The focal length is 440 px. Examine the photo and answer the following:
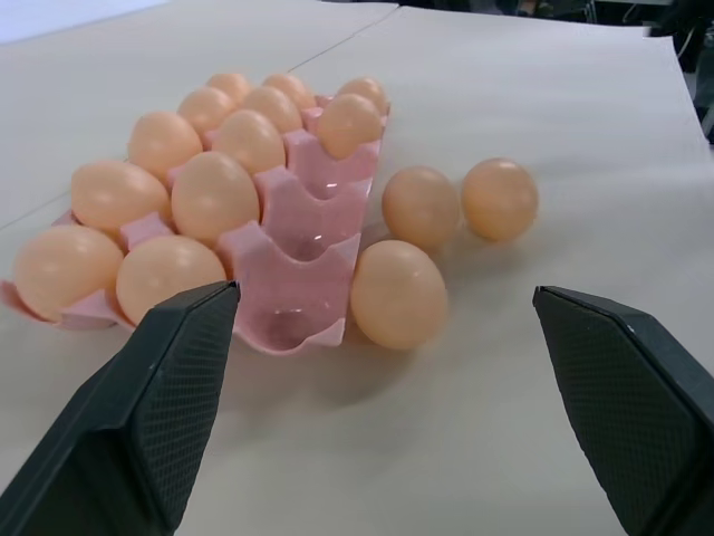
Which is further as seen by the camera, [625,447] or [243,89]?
[243,89]

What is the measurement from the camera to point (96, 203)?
177 millimetres

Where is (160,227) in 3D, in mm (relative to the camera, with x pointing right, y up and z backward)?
(-78, 17, -175)

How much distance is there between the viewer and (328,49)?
20.59 inches

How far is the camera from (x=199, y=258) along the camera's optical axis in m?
0.154

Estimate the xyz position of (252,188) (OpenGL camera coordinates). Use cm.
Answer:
(-4.4, 3.5, -18.8)

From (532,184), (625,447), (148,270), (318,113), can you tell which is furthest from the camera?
(318,113)

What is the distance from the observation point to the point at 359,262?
17.0 cm

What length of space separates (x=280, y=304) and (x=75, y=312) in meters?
0.069

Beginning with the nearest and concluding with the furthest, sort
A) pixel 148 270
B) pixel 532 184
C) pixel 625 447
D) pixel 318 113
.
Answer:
pixel 625 447 → pixel 148 270 → pixel 532 184 → pixel 318 113

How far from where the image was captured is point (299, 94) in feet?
0.942

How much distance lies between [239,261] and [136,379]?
0.102 m

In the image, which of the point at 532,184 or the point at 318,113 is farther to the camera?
the point at 318,113

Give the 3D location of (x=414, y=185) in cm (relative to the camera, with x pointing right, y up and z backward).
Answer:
(2.7, 3.9, -20.9)

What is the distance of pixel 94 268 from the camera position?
0.158 m

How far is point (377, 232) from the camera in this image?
0.237m

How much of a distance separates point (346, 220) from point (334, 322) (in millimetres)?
56

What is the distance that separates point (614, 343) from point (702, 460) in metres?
0.020

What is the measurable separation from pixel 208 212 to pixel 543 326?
131 mm

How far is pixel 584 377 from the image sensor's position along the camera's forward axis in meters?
0.081

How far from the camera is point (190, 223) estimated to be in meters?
0.176

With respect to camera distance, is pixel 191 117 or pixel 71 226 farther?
pixel 191 117
